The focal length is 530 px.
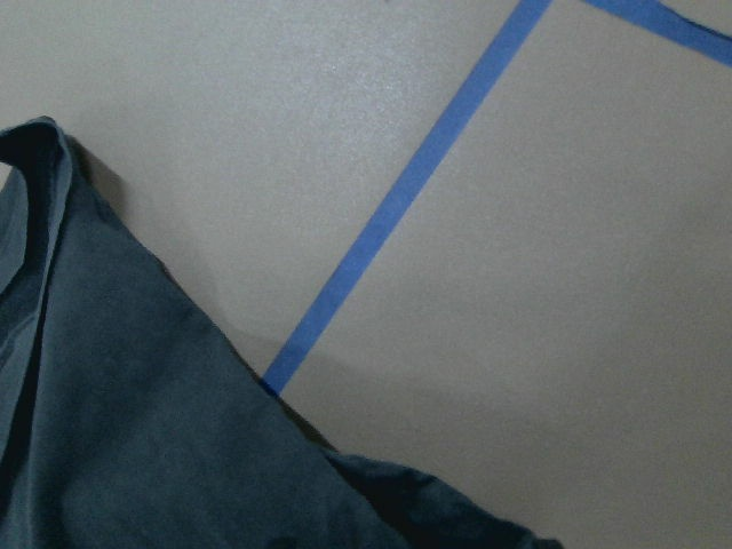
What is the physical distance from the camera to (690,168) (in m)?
0.16

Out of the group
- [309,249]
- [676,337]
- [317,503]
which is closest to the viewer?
[676,337]

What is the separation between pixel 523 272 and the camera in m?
0.18

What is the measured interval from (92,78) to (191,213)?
0.325 ft

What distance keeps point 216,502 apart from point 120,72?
20.3 cm

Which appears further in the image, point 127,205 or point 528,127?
point 127,205

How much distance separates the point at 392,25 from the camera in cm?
20.7

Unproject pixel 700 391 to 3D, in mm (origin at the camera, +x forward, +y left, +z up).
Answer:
(155, -98, -35)

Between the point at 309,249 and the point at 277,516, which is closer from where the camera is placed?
the point at 277,516

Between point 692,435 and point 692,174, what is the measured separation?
0.258 feet

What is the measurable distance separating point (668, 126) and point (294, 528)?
7.15 inches

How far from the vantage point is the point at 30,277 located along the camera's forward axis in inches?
9.64

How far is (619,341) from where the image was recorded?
0.17 m

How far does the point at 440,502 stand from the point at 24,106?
282 mm

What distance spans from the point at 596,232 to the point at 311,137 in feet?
0.37

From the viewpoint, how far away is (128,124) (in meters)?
0.25

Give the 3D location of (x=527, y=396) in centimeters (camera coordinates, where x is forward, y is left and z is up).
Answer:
(17.2, -5.2, -4.0)

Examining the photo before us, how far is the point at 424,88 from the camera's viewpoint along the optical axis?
199 mm

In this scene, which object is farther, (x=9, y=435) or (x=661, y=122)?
(x=9, y=435)

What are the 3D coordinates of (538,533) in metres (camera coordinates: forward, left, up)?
(0.165, -0.053, -0.082)

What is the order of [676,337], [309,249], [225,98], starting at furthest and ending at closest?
[225,98] → [309,249] → [676,337]

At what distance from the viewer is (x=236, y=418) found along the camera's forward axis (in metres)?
0.19

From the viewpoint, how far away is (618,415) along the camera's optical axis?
162 millimetres
